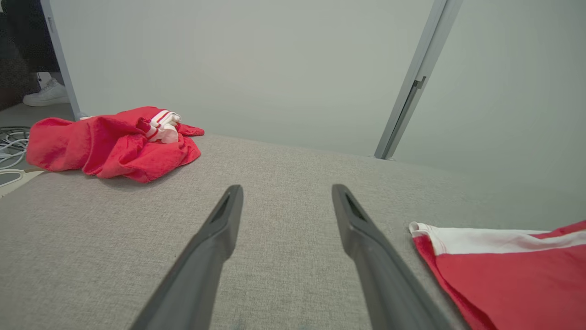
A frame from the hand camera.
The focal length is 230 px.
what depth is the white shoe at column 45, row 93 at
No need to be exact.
I'd say 123 centimeters.
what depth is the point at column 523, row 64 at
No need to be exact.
I'd say 60 centimeters.
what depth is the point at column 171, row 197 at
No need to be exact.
I'd say 26 centimeters.
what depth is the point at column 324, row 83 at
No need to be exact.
I'd say 64 centimeters.
